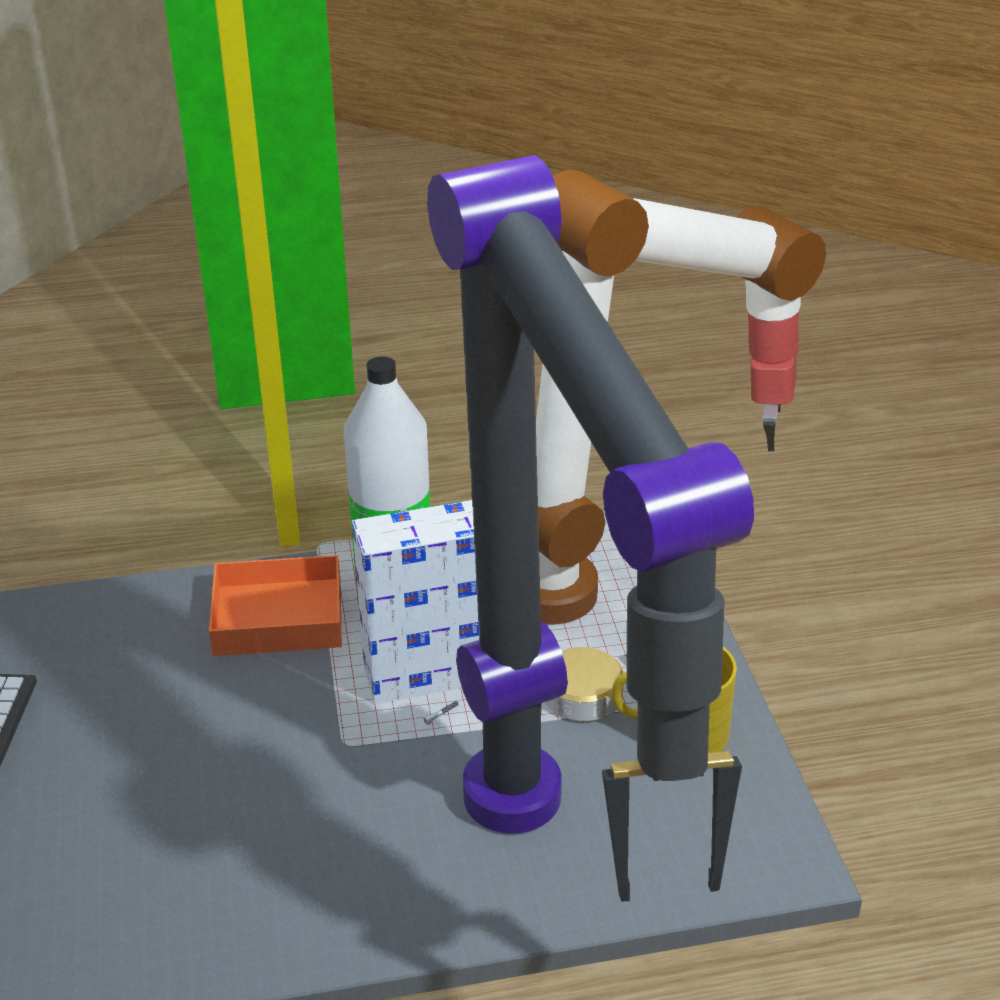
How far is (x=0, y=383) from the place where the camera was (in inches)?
151.71

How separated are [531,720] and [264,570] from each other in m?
0.476

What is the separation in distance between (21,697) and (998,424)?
8.705ft

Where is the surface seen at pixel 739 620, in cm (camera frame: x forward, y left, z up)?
(310.4, -47.6, -24.0)

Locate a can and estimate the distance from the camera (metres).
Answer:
[587, 685], 1.615 metres

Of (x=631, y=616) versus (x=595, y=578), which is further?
(x=595, y=578)

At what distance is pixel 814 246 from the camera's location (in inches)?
67.41

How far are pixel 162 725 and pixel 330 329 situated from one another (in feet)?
7.045

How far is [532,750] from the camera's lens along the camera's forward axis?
1.470 metres

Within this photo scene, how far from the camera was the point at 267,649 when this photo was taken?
171.1cm

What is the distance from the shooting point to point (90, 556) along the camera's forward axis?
3291 millimetres

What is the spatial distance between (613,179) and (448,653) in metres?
3.352

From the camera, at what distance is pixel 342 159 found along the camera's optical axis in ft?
16.130

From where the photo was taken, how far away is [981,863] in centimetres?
259.9

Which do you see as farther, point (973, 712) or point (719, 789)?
point (973, 712)

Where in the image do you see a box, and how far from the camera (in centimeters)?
(415, 598), 157.7 centimeters

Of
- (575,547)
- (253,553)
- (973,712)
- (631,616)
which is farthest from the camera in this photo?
(253,553)

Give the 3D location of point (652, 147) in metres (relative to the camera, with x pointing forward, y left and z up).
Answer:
(4.634, -0.453, 1.047)

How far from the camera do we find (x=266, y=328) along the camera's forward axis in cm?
299.7
